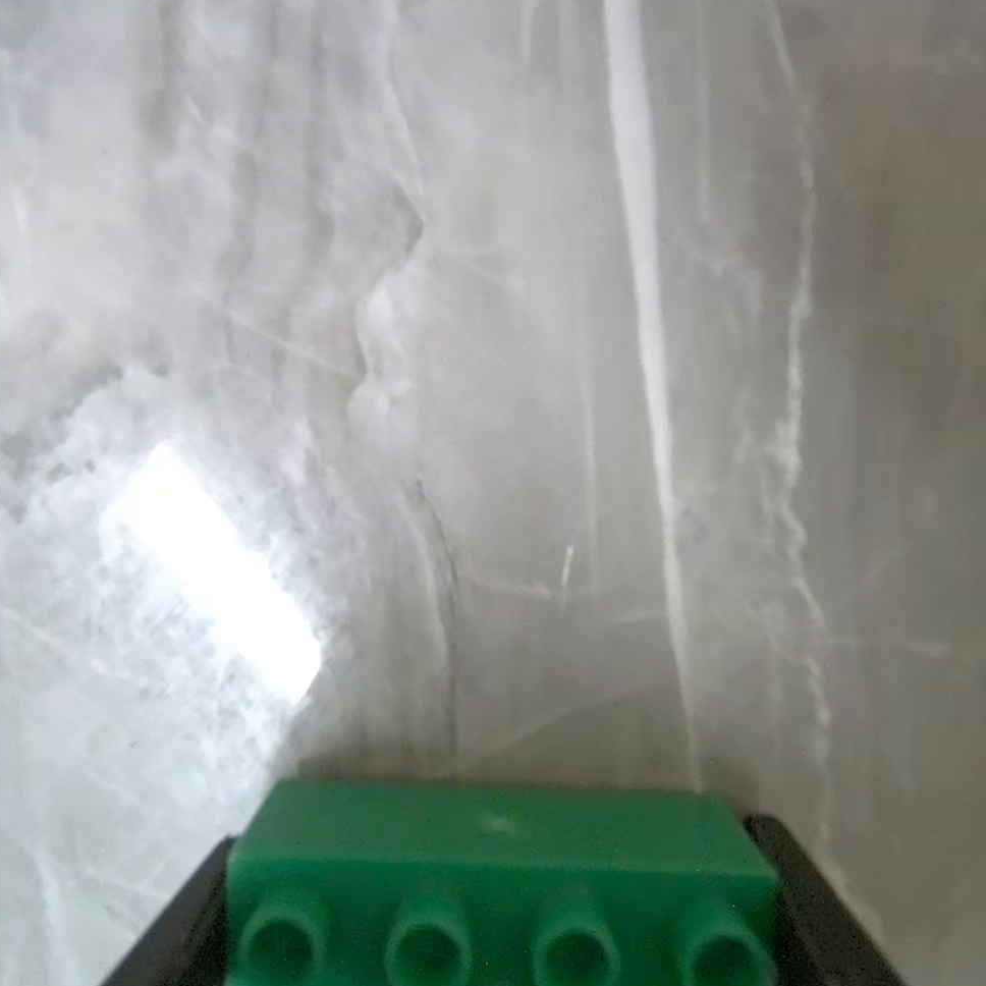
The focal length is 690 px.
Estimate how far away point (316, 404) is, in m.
0.095
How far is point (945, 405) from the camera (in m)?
0.089
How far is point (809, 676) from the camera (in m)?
0.095
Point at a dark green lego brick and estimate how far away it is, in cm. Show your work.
Location: (482, 943)
Opposite edges: (229, 939), (772, 948)
Apparent size = √((772 - 229)² + (948 - 939)²) = 543 px
Actual size ≈ 5.9 cm
Depth = focal length · actual size / apparent size = 690 · 5.9 / 543 = 7.5 cm
